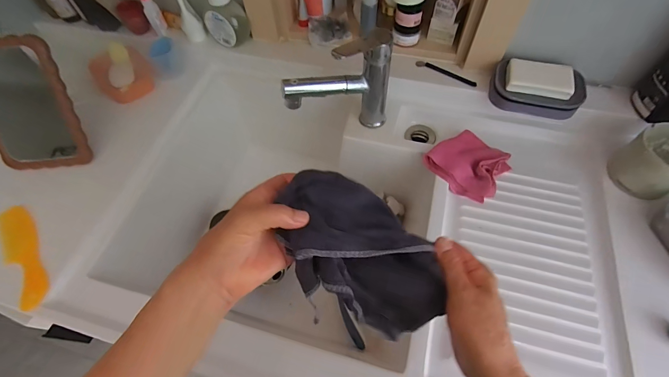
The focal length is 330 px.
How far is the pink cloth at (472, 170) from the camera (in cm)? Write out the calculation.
Opposite edges: (425, 153), (494, 194)
Physical size ≈ 14.4 cm
Size in pixels = sqrt((494 - 425)^2 + (194 - 153)^2) = 80 px
Distance from the camera = focal length * physical size / size in pixels = 330 * 14.4 / 80 = 59.4 cm
